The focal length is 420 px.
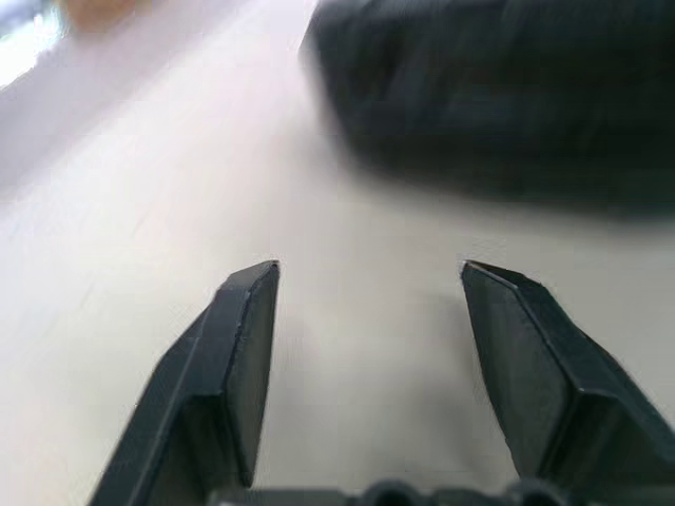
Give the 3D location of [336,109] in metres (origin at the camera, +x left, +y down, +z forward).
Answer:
(0.000, -0.054, 0.152)

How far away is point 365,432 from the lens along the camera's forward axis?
0.090 meters

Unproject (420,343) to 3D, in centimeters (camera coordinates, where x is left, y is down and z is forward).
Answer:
(-2.0, 2.1, 10.1)

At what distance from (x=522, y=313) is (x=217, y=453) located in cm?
5.5

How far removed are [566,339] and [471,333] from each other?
1.27 inches

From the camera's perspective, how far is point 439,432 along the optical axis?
8.6 cm

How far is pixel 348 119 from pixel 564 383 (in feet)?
0.384

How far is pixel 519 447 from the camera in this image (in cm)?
7.2

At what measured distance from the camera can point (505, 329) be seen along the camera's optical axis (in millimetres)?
78

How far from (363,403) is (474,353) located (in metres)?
0.027

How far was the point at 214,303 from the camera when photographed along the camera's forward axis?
0.241 ft

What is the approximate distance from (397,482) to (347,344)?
0.176 feet

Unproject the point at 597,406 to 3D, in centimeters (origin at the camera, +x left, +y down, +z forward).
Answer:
(-3.7, 2.2, 5.9)

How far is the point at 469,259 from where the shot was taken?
11.4cm

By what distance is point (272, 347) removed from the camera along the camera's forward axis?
0.100m

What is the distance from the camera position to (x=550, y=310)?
7.1 cm

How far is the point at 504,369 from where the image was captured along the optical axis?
0.255 feet

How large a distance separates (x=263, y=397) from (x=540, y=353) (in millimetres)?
50
